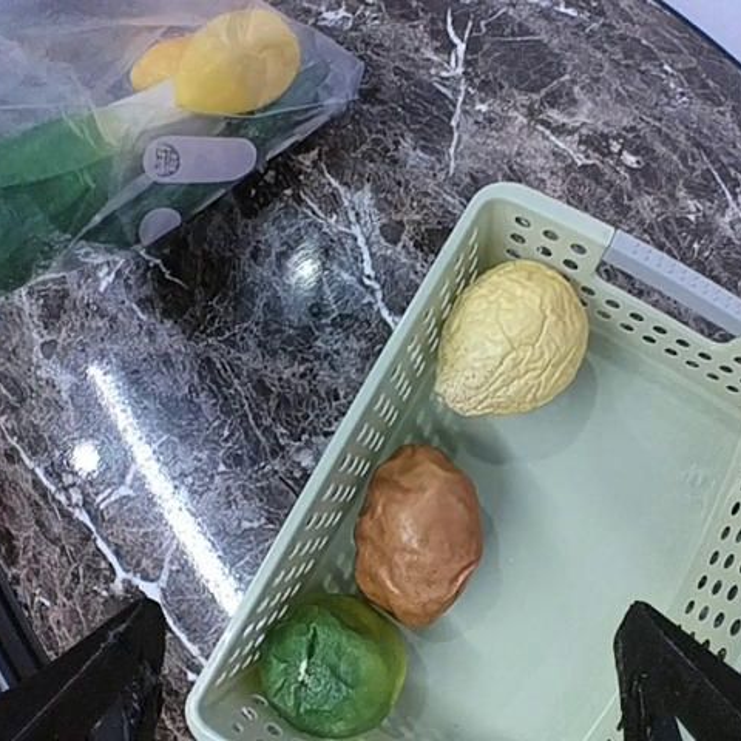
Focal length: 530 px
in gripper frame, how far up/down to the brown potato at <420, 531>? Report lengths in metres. down 0.070
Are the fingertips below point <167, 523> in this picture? yes
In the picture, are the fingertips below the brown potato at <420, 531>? yes
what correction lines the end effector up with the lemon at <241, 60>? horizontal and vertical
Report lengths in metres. left 0.087 / up 0.136
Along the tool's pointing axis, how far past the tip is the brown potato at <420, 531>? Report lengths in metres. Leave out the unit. 0.107
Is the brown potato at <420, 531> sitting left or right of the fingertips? right
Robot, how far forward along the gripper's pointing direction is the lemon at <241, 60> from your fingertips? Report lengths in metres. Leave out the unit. 0.249
